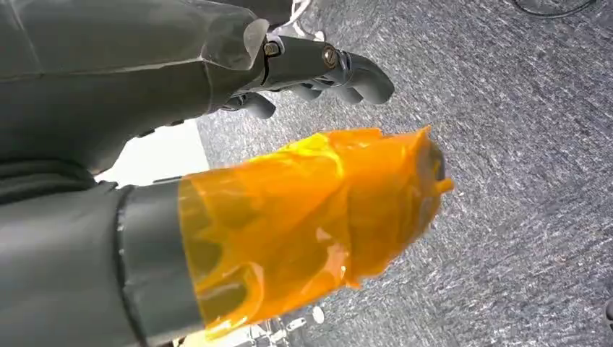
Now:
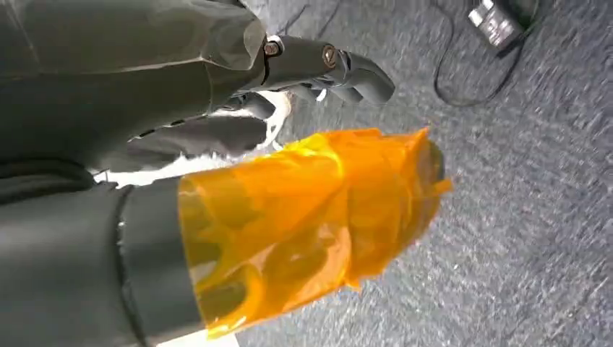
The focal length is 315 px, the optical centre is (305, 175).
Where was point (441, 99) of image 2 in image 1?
[512, 3]
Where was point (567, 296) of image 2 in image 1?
[568, 242]
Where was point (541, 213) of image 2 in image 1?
[579, 158]
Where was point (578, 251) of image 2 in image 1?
[602, 204]
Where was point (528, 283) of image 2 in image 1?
[532, 223]
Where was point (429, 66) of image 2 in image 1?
out of view
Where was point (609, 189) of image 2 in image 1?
out of view
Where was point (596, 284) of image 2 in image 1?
[604, 238]
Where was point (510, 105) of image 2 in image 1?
[598, 24]
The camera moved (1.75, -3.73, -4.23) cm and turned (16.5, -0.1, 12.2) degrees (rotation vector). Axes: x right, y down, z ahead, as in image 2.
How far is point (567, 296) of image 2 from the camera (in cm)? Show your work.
Same point in image 1: (568, 242)
Lens distortion: small
Without the rotation = (568, 242) rotated by (-16.5, 0.1, -12.2) degrees = (610, 280)
Shift in x = 610 − 567 = 43 px
Pixels from centre = 610 − 305 = 305 px
Depth = (focal length × move right − pixels from centre × move ahead) / shift = (315 × 1.75 − 305 × (-4.23)) / 43 = (551.25 − (-1290.15)) / 43 = 1841.4 / 43 = 42.8 cm
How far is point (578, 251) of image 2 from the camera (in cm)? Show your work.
Same point in image 1: (602, 204)
Lens distortion: small
Without the rotation = (602, 204) rotated by (-16.5, 0.1, -12.2) degrees = (624, 231)
Shift in x = 624 − 578 = 46 px
Pixels from centre = 624 − 305 = 319 px
Depth = (focal length × move right − pixels from centre × move ahead) / shift = (315 × 1.75 − 319 × (-4.23)) / 46 = (551.25 − (-1349.37)) / 46 = 1900.62 / 46 = 41.3 cm
